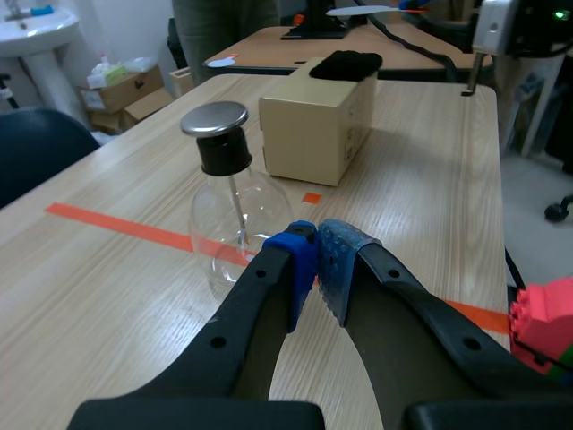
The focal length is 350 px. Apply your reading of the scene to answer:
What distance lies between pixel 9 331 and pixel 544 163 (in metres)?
2.10

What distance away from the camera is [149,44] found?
7.398ft

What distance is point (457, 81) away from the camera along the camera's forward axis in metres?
0.69

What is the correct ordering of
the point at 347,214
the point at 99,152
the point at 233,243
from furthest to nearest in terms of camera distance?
the point at 99,152 > the point at 347,214 > the point at 233,243

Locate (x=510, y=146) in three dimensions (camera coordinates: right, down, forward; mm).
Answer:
(1175, -402, 1850)

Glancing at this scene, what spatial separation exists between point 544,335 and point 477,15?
26.5 cm

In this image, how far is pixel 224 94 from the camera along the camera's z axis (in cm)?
72.3

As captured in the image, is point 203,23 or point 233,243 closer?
point 233,243

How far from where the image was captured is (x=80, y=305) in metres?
0.33

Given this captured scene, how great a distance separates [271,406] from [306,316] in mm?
258

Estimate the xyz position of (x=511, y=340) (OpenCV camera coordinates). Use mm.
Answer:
(171, 91, 267)

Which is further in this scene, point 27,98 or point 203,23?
point 27,98

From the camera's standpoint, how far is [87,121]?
215.5 centimetres

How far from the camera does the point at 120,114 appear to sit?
2079mm

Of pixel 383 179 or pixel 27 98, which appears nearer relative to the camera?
pixel 383 179

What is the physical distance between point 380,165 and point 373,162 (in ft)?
0.04

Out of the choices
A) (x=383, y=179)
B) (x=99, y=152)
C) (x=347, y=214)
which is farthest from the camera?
(x=99, y=152)

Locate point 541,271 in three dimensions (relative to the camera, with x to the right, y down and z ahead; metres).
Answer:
(0.891, 0.176, 1.231)

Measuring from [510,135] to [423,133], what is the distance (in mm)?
1601

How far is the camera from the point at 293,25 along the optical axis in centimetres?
115.6

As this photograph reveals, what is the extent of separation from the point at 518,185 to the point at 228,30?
1424mm

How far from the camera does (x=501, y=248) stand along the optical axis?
0.34 m

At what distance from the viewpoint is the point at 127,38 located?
2.15 meters
